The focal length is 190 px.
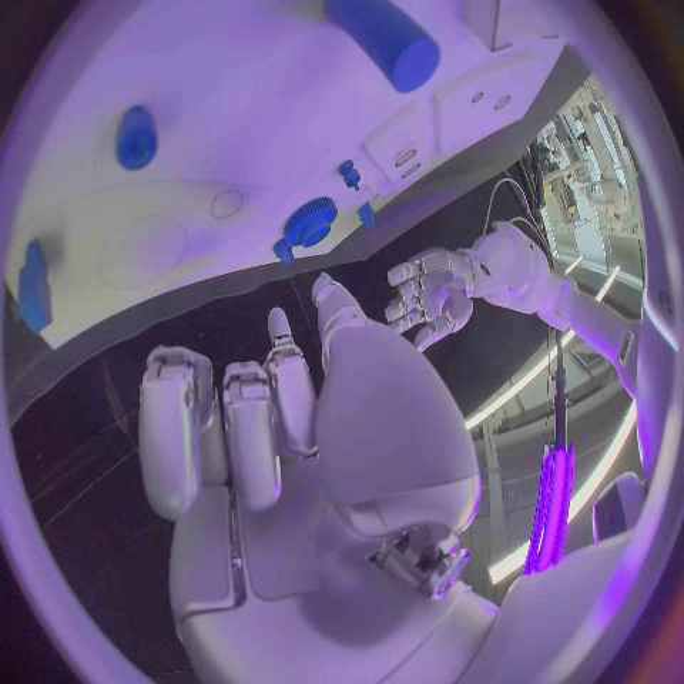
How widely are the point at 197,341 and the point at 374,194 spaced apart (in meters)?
0.696

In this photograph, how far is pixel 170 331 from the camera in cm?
52.6

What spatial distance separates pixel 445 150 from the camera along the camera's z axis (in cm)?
16.2

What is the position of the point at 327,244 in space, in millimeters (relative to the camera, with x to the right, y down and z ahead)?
(-16, -138, 324)

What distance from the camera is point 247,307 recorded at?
0.772 m

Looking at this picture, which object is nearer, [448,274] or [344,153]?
[344,153]

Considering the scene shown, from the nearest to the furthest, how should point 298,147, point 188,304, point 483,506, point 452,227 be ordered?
point 298,147, point 188,304, point 452,227, point 483,506

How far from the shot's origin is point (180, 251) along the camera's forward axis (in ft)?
0.359

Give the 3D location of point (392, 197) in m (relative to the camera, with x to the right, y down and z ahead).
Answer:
(0.090, -0.183, 0.264)

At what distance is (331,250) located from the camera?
1.240ft

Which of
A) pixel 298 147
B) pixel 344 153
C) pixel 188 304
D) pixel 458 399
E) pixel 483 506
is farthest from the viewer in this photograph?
pixel 483 506

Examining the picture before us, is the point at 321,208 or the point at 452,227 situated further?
the point at 452,227

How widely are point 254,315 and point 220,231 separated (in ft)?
2.352

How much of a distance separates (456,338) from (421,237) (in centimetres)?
56.2

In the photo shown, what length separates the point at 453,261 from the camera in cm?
21.2

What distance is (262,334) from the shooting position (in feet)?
2.627

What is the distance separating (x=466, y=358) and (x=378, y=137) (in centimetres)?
115.8

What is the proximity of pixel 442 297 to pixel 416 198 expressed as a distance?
22.1 centimetres

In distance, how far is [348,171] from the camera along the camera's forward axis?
0.459 ft

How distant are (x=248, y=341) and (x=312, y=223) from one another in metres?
0.672

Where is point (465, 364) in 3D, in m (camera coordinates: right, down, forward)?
(0.774, 0.106, 0.994)

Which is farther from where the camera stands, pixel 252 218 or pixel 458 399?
pixel 458 399

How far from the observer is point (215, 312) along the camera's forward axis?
26.10 inches
